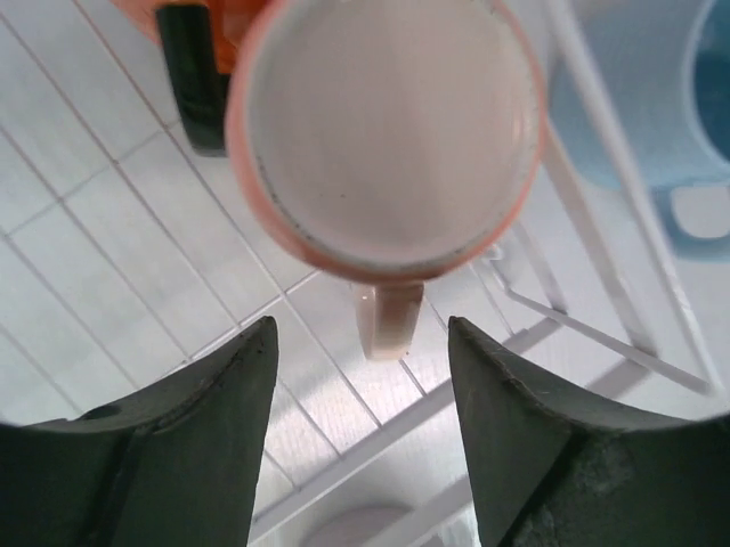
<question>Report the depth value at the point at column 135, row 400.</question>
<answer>Approximately 84mm.</answer>
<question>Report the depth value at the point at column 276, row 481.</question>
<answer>Approximately 227mm.</answer>
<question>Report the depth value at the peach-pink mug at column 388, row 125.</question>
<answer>Approximately 106mm.</answer>
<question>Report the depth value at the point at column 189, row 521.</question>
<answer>Approximately 78mm.</answer>
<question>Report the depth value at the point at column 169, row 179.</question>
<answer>Approximately 208mm.</answer>
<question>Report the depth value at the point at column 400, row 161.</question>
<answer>Approximately 108mm.</answer>
